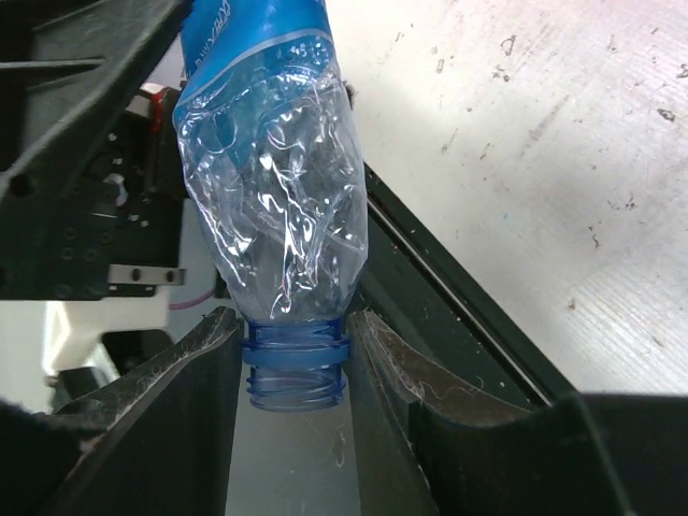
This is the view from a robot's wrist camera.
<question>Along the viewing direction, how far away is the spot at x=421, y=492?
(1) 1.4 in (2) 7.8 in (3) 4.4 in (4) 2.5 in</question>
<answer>4</answer>
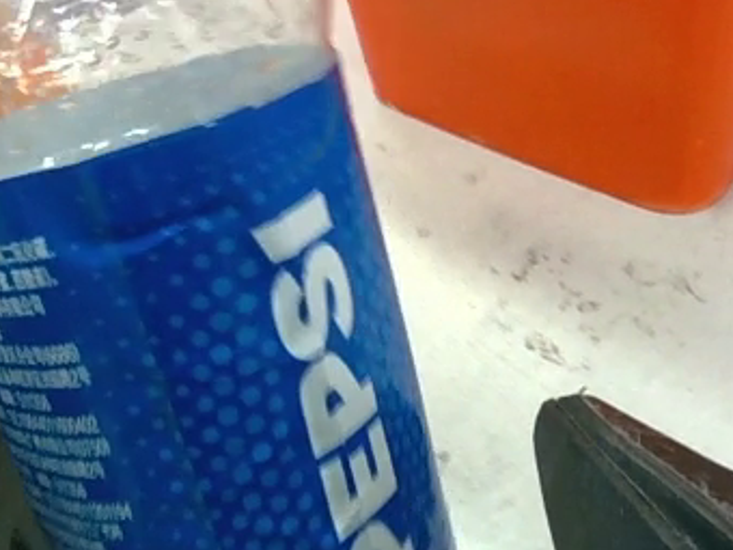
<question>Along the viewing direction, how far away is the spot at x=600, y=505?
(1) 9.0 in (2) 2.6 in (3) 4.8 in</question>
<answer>3</answer>
